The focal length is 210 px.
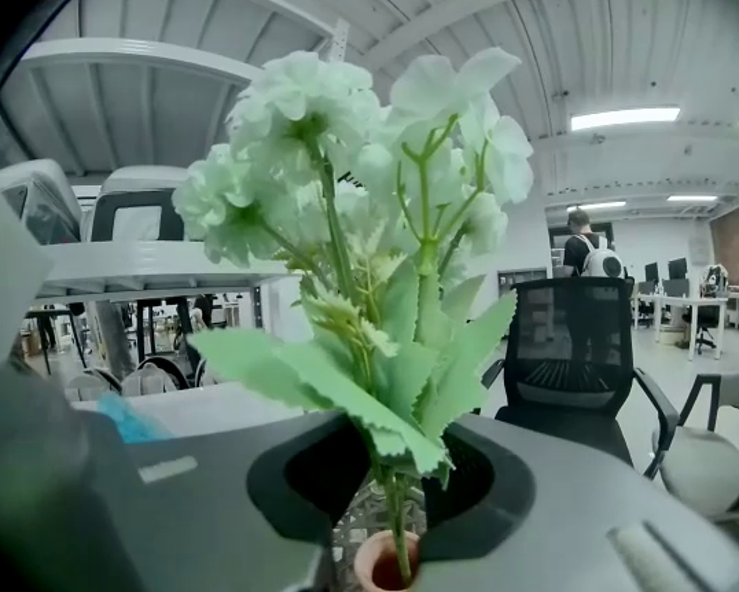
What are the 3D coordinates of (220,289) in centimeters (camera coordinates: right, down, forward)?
(-64.9, -3.4, 82.3)

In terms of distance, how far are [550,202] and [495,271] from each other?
6.466ft

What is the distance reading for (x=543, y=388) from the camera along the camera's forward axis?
1.925 ft

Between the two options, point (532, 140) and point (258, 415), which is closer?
point (258, 415)

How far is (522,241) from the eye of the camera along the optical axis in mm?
3116

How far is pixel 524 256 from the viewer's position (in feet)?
10.19

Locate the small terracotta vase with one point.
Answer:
(388, 577)

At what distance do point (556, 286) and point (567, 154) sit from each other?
124.72 inches

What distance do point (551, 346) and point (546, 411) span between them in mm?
265

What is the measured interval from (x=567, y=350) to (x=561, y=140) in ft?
9.48

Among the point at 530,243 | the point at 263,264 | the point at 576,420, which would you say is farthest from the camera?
the point at 530,243

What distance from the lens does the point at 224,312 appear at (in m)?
4.73

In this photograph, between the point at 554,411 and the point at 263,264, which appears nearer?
the point at 263,264

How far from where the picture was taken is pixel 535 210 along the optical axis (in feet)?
9.68

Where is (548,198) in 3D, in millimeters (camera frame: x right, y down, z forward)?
(3561, -2058, 3100)

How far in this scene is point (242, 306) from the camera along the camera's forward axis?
4141mm

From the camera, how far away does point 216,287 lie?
798 millimetres

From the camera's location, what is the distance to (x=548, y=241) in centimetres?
281.8
